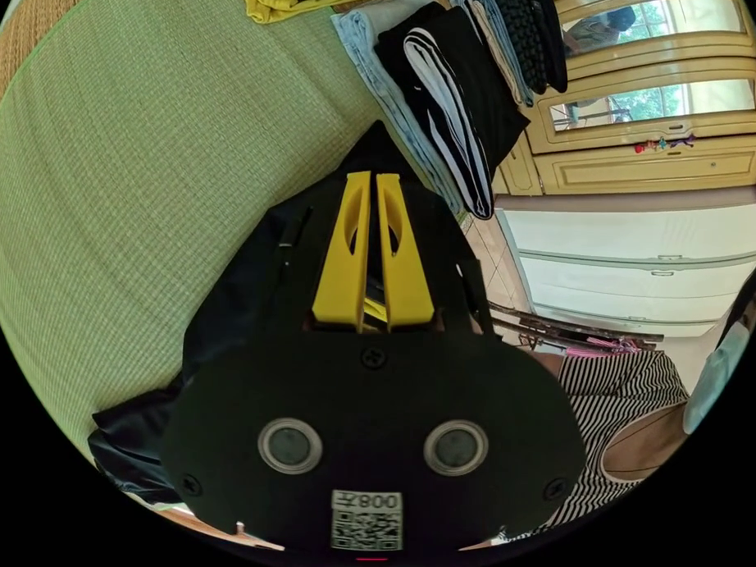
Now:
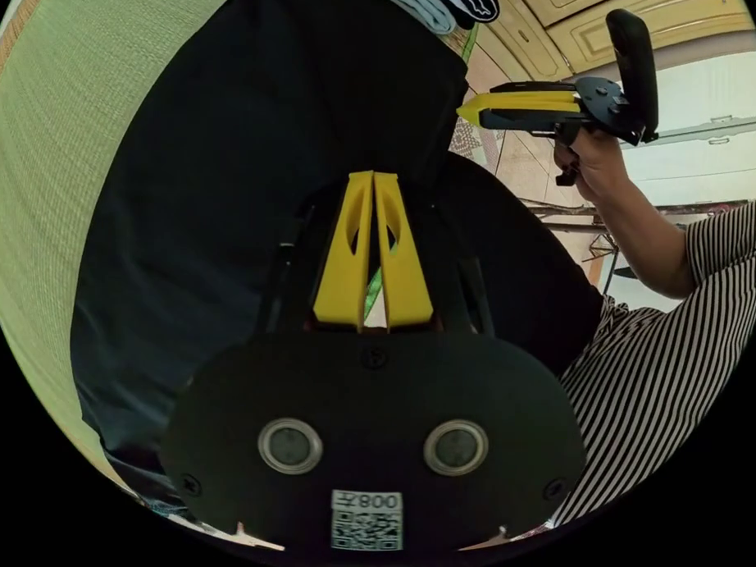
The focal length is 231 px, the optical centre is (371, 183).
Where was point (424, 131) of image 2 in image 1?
hidden
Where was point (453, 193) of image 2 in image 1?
hidden
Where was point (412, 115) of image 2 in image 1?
hidden
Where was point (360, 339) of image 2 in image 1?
on the gripper
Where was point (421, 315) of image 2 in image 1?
on the gripper
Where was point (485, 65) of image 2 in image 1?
hidden
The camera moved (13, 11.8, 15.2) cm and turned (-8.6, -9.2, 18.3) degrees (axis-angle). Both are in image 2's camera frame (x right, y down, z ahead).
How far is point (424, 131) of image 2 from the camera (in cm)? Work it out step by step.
In image 1: hidden, so can't triangulate
Depth by eye ≈ 23.1 cm
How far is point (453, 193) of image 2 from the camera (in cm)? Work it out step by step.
In image 1: hidden, so can't triangulate
Depth by eye ≈ 23.0 cm
